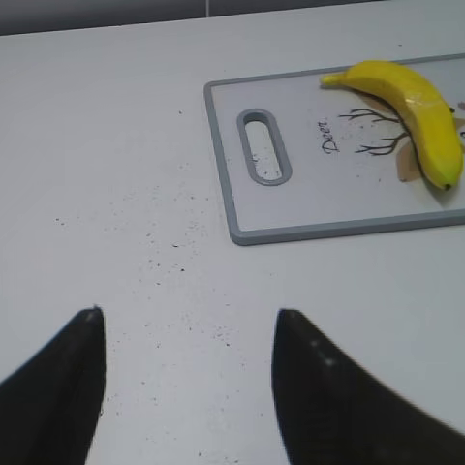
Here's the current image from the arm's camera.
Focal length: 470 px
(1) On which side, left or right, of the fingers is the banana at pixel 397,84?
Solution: right
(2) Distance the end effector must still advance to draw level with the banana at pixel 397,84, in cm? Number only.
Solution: 38.3
